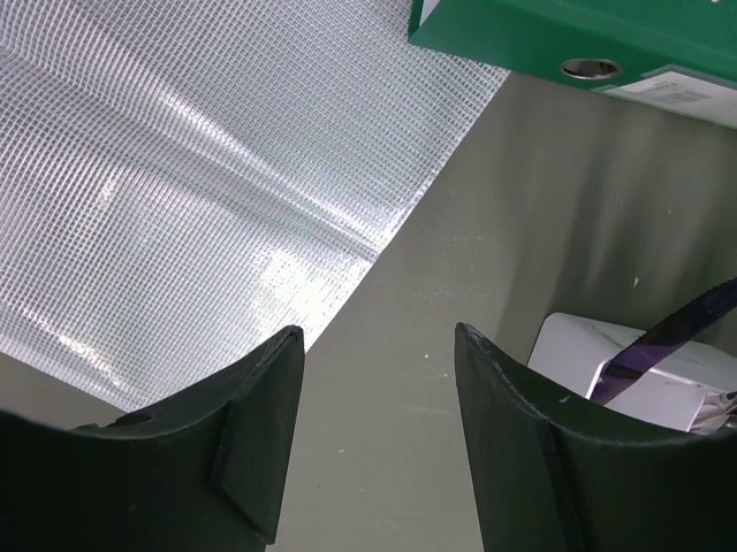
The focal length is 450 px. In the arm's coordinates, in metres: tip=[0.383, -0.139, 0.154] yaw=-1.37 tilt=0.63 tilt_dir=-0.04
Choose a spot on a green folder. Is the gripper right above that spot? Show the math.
Green folder: pixel (663, 54)
Where the gripper would land: (341, 253)
Offset right in the image: about 0.134 m
Offset up in the image: about 0.099 m
Image right, in the arm's axes = (cos(yaw), sin(yaw)) = (cos(-1.37), sin(-1.37)) = (0.199, -0.980)
Image up, in the arm's axes = (-sin(yaw), cos(yaw)) = (0.980, 0.199)
Move = offset right * image right + offset up * image up = 0.134 * (0.199, -0.980) + 0.099 * (0.980, 0.199) = (0.124, -0.112) m
Goal = tip + move = (0.383, -0.139) + (0.124, -0.112) = (0.507, -0.251) m
Distance to move = sqrt(0.124^2 + (-0.112)^2) = 0.167 m
Lined up (within 0.02 m)? 0.167 >= 0.02, so no
